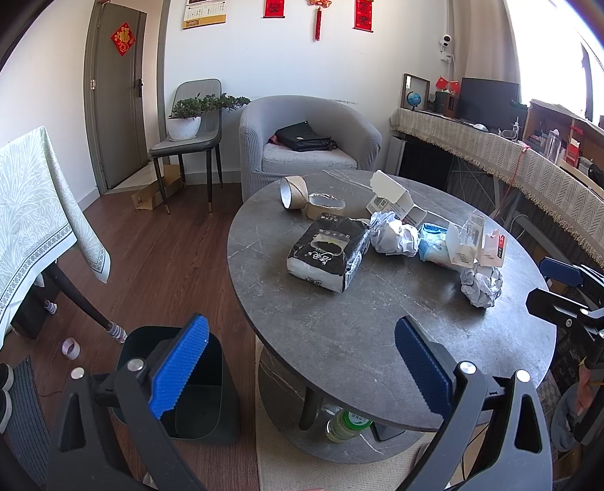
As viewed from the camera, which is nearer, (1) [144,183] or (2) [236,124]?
(2) [236,124]

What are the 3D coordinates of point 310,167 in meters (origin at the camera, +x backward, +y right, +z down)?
(-1.086, 0.041, -0.375)

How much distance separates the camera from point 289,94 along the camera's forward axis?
4.511 feet

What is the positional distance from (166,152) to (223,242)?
62.2 centimetres

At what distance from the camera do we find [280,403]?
42.6cm

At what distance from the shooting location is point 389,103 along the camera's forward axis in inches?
56.84

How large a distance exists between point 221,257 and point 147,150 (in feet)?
7.314

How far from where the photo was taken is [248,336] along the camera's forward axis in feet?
2.312

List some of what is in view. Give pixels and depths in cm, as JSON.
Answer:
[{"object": "bin", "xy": [195, 390], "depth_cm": 51.5}]

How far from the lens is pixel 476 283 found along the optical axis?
0.169m

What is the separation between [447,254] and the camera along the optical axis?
0.708 ft

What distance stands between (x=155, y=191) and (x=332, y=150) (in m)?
1.288

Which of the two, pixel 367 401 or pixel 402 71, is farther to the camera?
pixel 402 71

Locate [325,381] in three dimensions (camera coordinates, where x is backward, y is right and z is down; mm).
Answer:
(-129, 15, 85)

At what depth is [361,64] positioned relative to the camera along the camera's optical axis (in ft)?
4.139

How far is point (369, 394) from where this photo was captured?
0.120 metres

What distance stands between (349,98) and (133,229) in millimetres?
1683

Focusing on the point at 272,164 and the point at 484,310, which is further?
the point at 272,164
